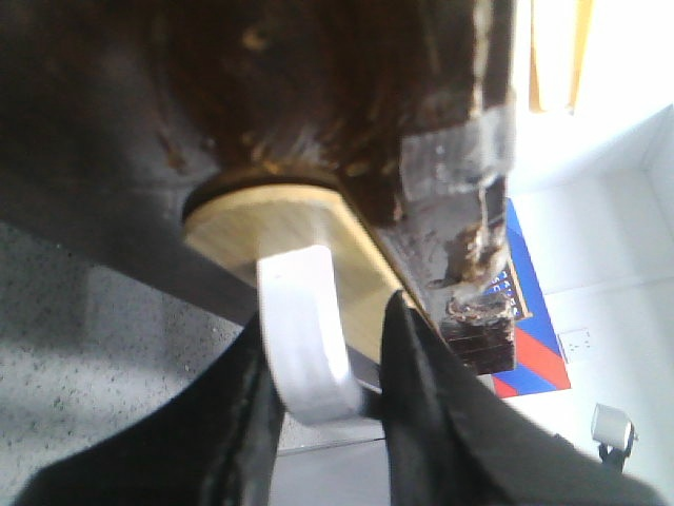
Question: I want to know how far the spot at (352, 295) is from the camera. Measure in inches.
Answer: 4.7 in

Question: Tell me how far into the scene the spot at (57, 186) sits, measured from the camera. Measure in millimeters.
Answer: 77 mm

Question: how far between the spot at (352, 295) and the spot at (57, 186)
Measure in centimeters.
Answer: 6.6 cm

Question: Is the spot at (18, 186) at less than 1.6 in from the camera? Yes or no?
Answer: No

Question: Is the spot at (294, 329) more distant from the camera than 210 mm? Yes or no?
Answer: No

